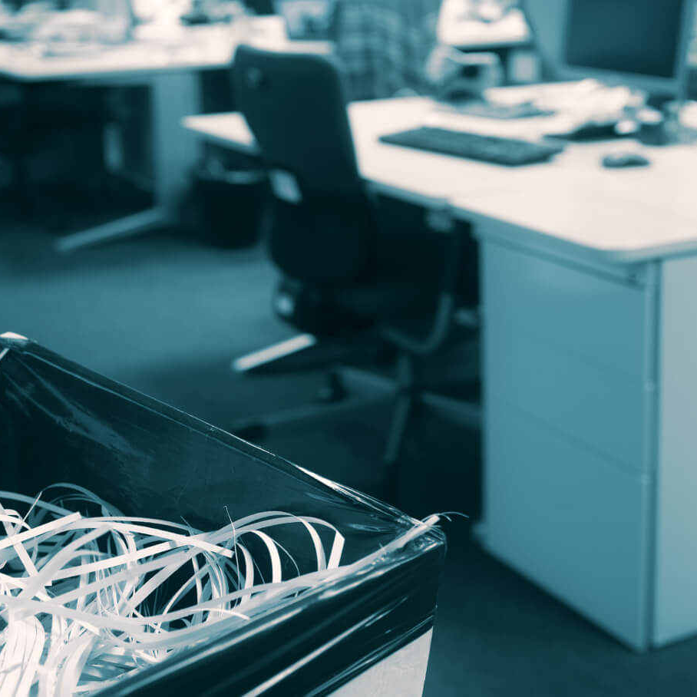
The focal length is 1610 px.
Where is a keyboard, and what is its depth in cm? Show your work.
Location: (473, 145)
Edges: (382, 136), (559, 151)
Size in pixels = √((559 - 382)² + (151 - 136)²) = 178 px
Actual size ≈ 38.0 cm
Distance = focal length × actual size / size in pixels = 1610 × 38.0 / 178 = 343.7 cm
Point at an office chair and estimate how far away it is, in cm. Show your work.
Location: (346, 243)
Edges: (259, 50), (398, 493)
Size in pixels = √((398 - 259)² + (493 - 50)²) = 464 px
Actual size ≈ 97.7 cm
Distance = focal length × actual size / size in pixels = 1610 × 97.7 / 464 = 339.0 cm
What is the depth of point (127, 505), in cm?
209.3
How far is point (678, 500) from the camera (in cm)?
285.8
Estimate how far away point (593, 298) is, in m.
2.860
